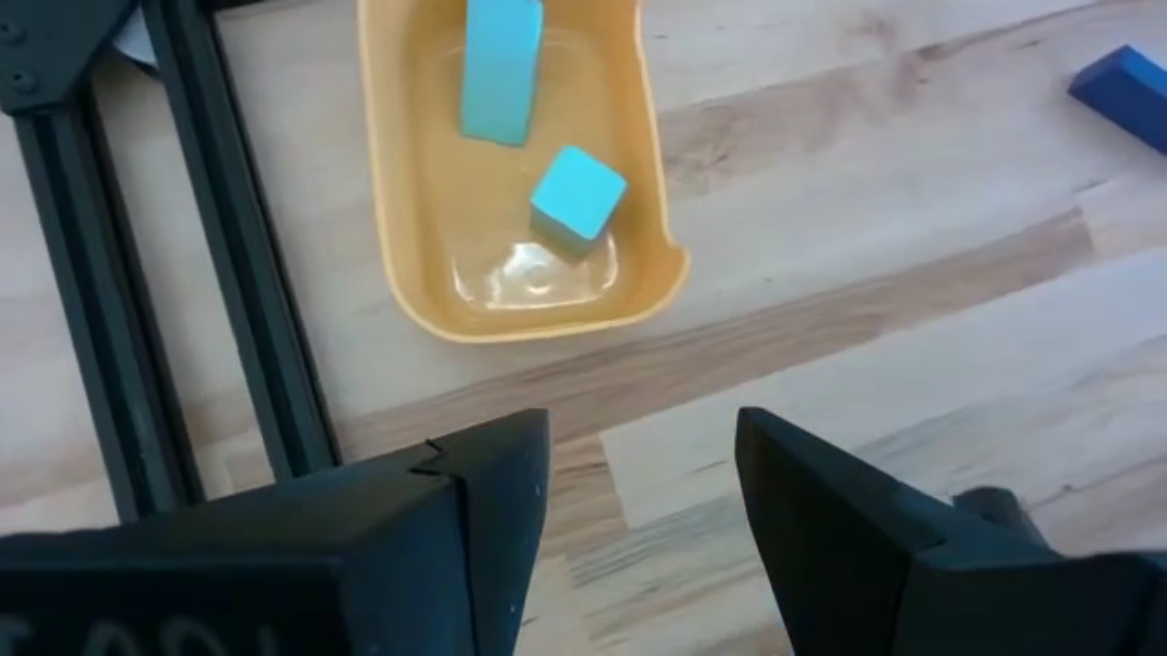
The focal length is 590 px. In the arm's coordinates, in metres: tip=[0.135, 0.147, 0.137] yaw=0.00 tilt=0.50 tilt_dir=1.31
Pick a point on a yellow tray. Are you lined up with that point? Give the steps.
Yellow tray: at (487, 288)
Where the gripper would land: (566, 425)
Error right in the image ≈ -0.034 m
Error up in the image ≈ 0.058 m
Image right, in the arm's axes = (cos(yaw), sin(yaw)) = (cos(0.00), sin(0.00)) = (1.000, 0.000)
Image up, in the arm's axes = (-sin(yaw), cos(yaw)) = (0.000, 1.000)
Move = error right · image right + error up · image up = -0.034 · (1.000, 0.000) + 0.058 · (0.000, 1.000) = (-0.034, 0.058) m
New position = tip + move = (0.135, 0.147) + (-0.034, 0.058) = (0.101, 0.205) m
Length of the move = √((-0.034)² + 0.058²) = 0.067 m
Lined up (within 0.02 m)? 0.067 ≥ 0.02, so no
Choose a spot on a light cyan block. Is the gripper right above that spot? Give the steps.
Light cyan block: at (504, 82)
Where the gripper would land: (566, 425)
Error right in the image ≈ -0.029 m
Error up in the image ≈ 0.140 m
Image right, in the arm's axes = (cos(yaw), sin(yaw)) = (cos(0.00), sin(0.00)) = (1.000, 0.000)
Image up, in the arm's axes = (-sin(yaw), cos(yaw)) = (0.000, 1.000)
Move = error right · image right + error up · image up = -0.029 · (1.000, 0.000) + 0.140 · (0.000, 1.000) = (-0.029, 0.140) m
New position = tip + move = (0.135, 0.147) + (-0.029, 0.140) = (0.106, 0.287) m
Length of the move = √((-0.029)² + 0.140²) = 0.143 m
Lined up (within 0.02 m)? 0.143 ≥ 0.02, so no
